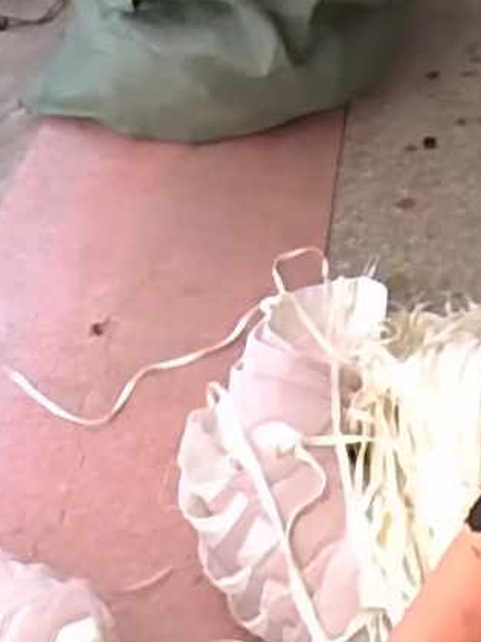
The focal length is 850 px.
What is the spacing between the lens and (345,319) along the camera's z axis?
1.094 metres

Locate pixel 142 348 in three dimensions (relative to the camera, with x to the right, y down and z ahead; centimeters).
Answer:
(-13.2, 3.6, 117.6)

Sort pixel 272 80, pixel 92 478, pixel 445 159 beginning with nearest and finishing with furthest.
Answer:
pixel 92 478
pixel 272 80
pixel 445 159

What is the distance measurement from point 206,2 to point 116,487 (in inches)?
25.31

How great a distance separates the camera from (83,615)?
72.9 centimetres

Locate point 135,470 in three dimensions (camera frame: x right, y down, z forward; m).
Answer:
(-0.120, 0.170, 1.014)

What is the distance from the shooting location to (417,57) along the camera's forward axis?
58.05 inches

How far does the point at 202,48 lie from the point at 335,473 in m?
0.608

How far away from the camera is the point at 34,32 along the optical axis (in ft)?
5.672

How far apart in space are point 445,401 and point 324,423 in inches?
4.89

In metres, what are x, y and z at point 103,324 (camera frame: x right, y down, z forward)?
(-0.187, 0.003, 1.185)

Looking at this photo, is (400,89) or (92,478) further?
(400,89)

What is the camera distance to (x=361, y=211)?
4.147ft

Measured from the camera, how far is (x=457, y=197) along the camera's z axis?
1301mm

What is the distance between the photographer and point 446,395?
33.61 inches

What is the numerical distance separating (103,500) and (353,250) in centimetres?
49.3

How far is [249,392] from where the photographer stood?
94.4 centimetres

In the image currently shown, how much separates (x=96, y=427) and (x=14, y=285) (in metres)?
0.272

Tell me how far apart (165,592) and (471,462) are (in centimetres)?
35.2

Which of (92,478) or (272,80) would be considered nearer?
(92,478)

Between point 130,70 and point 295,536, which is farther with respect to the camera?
point 130,70

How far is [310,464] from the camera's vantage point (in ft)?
2.753

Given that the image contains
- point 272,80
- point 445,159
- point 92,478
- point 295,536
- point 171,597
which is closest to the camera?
point 295,536
